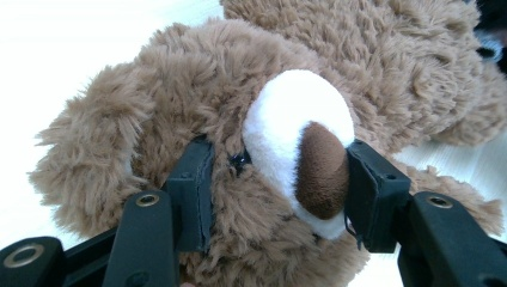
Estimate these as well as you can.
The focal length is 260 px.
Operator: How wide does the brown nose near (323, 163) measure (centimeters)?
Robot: 1.9 cm.
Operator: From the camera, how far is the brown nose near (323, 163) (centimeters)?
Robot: 9.4 cm.
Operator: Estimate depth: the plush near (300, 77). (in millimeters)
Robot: 105 mm.
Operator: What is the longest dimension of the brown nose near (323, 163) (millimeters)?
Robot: 33 mm.
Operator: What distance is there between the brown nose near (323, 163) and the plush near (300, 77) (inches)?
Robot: 1.4 in.
